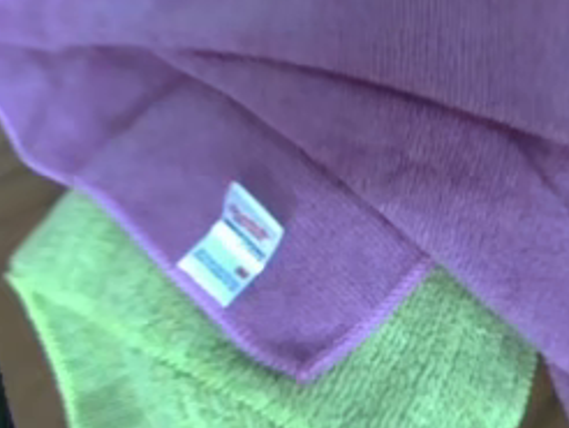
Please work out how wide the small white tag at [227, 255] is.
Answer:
0.8 inches
